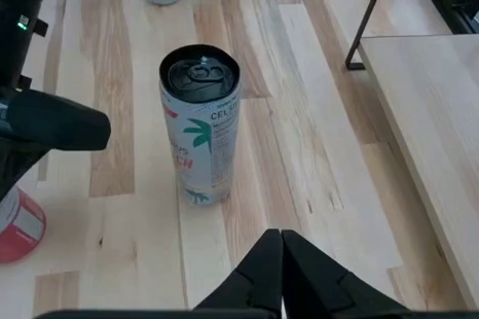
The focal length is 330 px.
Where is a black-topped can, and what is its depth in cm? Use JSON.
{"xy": [198, 70], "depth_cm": 22.8}
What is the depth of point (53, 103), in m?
0.199
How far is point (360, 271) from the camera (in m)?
0.331
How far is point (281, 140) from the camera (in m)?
0.397
